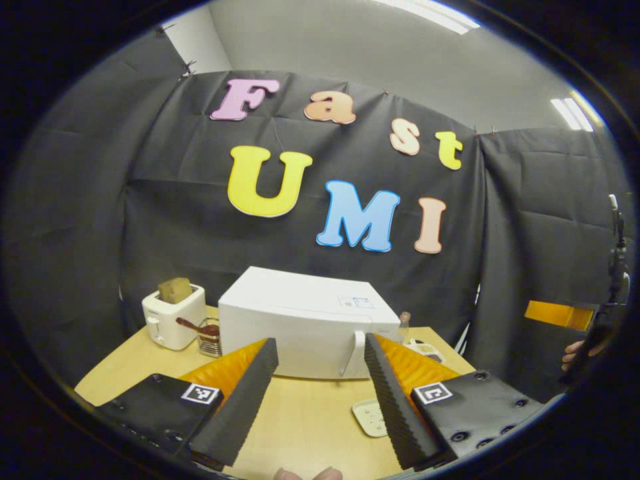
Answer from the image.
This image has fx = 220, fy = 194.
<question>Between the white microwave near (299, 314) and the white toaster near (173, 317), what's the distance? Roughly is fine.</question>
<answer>36 centimeters.</answer>
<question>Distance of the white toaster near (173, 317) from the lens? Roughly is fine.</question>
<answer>45 centimeters.</answer>
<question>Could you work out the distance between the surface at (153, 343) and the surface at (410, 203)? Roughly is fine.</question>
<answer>129 centimeters.</answer>
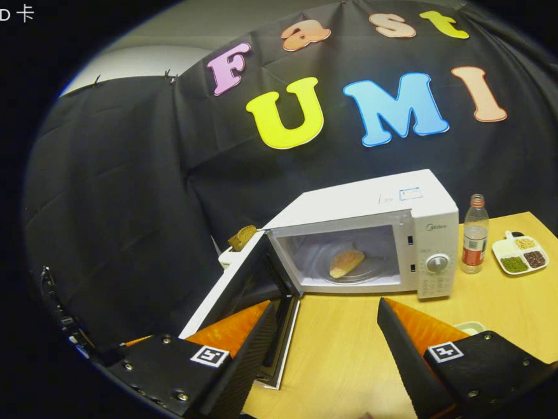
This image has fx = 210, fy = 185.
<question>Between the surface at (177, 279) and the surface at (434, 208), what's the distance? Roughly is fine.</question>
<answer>131 centimeters.</answer>
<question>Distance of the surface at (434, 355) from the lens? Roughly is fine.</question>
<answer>4 centimeters.</answer>
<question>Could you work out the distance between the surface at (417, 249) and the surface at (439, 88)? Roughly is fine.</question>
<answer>68 centimeters.</answer>
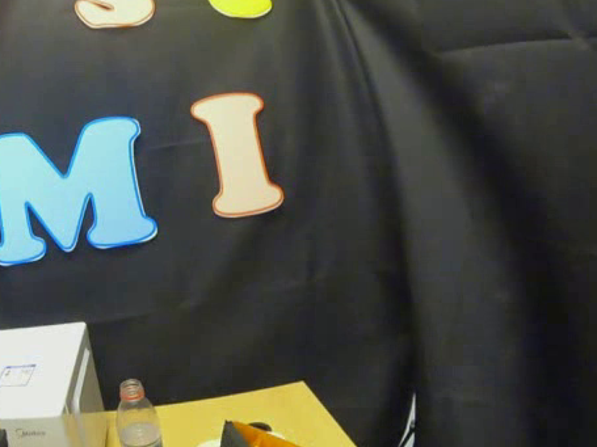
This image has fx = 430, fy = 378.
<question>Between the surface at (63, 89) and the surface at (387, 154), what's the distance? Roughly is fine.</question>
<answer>74 centimeters.</answer>
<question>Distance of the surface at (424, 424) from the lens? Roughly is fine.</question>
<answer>88 centimeters.</answer>
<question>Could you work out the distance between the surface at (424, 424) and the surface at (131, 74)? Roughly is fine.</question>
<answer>110 centimeters.</answer>
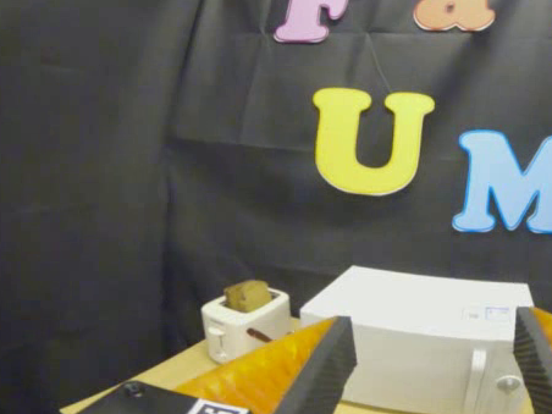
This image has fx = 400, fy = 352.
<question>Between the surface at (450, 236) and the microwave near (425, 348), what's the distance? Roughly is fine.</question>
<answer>52 centimeters.</answer>
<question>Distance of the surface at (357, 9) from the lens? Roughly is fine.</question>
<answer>111 centimeters.</answer>
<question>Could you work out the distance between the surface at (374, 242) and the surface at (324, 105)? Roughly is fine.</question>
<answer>49 centimeters.</answer>
